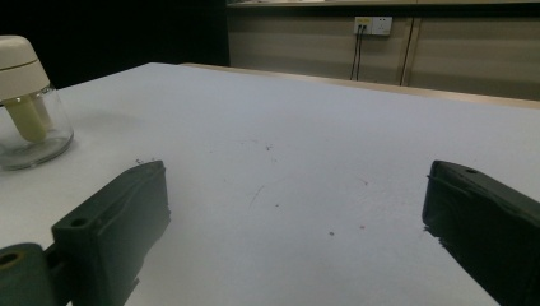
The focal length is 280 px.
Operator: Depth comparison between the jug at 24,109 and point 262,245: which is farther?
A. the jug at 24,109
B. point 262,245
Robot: A
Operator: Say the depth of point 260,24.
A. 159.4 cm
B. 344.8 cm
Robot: A
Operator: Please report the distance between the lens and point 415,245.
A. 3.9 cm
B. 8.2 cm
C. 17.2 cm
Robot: C
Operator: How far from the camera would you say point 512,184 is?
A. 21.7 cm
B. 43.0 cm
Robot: A
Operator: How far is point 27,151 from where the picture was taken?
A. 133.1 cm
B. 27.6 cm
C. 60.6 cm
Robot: B
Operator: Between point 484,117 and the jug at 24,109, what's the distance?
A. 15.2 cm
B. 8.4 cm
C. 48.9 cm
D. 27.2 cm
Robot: C
